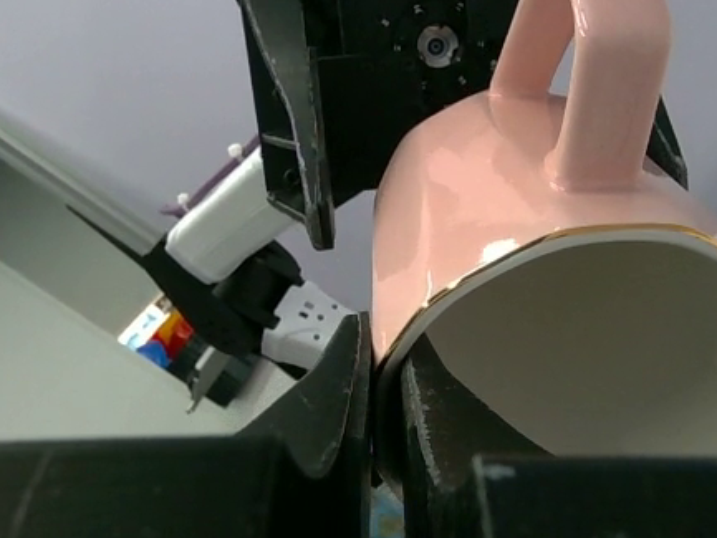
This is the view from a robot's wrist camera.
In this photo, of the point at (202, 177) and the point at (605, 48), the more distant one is the point at (202, 177).
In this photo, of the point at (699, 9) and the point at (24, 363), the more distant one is the point at (24, 363).
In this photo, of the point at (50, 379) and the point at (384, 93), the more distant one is the point at (50, 379).
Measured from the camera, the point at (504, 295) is 161 mm away.
